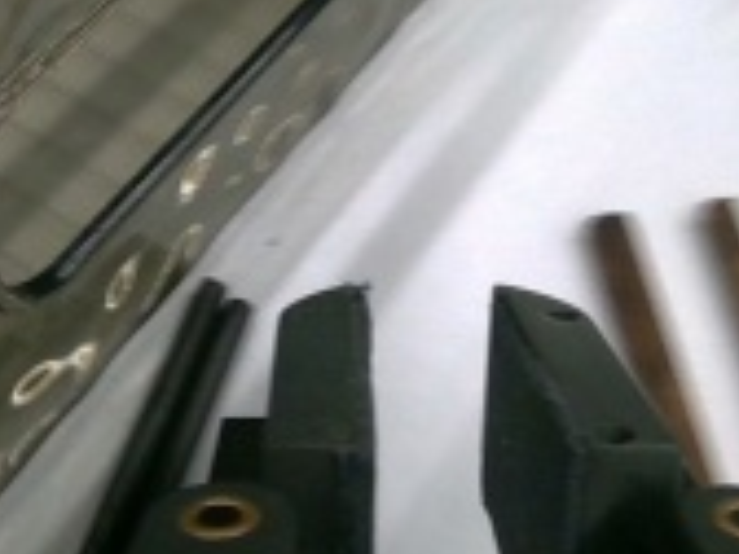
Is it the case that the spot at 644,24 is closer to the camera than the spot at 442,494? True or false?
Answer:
False
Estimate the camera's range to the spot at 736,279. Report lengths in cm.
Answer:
15.9
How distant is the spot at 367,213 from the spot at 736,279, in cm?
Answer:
6.2
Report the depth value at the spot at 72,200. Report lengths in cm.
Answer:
15.7
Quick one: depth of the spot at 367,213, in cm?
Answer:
16.3
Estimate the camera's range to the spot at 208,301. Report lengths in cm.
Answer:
15.1
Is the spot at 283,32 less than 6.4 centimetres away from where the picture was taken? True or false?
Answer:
False
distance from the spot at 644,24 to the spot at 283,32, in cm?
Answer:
8.6
